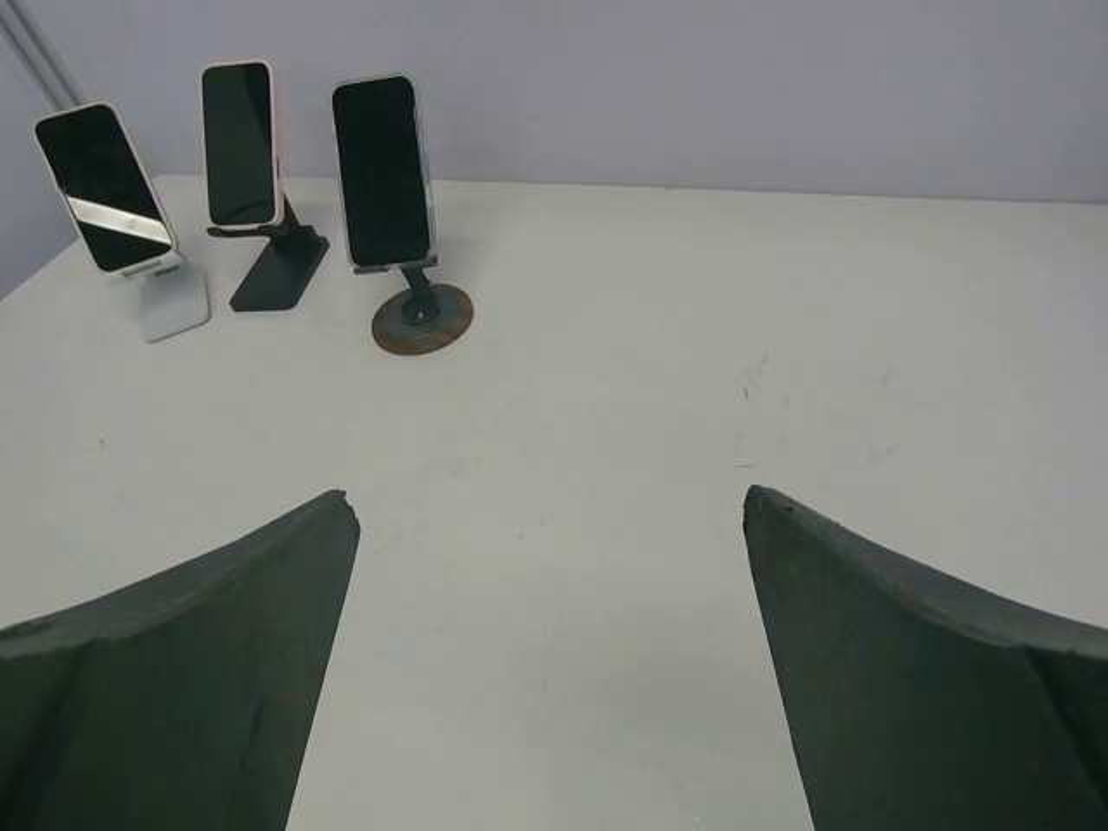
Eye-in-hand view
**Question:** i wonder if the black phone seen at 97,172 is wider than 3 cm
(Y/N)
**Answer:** Y

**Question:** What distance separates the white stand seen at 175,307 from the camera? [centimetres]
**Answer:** Its depth is about 67.4 cm.

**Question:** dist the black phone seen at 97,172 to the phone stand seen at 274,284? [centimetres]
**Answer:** 17.5 cm

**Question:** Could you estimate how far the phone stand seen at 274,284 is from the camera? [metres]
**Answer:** Around 0.672 m.

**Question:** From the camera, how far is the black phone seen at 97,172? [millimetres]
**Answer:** Its depth is about 608 mm.

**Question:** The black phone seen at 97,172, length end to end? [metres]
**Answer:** 0.145 m or so.

